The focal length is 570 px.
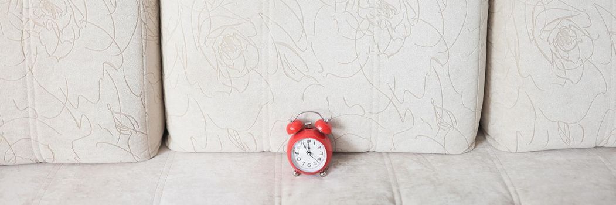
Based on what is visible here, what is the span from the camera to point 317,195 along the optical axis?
4.09 feet

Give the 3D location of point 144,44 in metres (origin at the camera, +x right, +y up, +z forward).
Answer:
(-0.38, 0.14, 1.32)

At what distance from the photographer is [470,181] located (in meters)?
1.30

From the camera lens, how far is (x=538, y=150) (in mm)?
1421

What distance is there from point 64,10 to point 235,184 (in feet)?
1.80

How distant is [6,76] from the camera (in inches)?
50.6

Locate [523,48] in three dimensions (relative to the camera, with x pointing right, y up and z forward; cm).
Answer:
(51, 13, 135)

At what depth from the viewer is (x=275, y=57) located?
1325 mm

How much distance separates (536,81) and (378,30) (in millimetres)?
403

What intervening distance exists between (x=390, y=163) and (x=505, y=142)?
303 mm

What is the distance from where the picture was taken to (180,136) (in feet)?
4.59

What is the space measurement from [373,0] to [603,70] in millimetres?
585

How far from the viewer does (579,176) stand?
1329 mm

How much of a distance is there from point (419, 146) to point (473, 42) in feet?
0.93

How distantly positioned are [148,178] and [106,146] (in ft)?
0.44

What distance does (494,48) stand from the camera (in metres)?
1.40

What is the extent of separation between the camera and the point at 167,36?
1.35m

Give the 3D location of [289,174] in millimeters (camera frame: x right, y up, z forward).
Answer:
(-44, -169, 1333)
